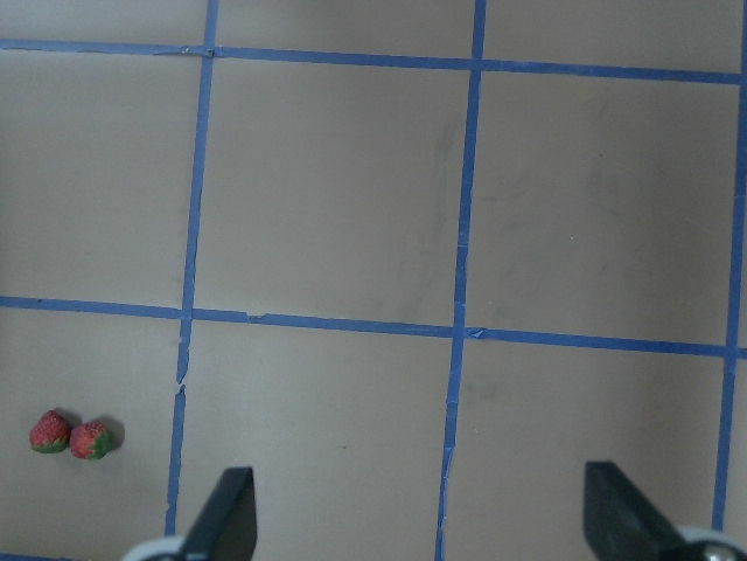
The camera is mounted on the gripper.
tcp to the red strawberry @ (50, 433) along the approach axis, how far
Approx. 29.6 cm.

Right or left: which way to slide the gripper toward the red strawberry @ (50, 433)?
Left.

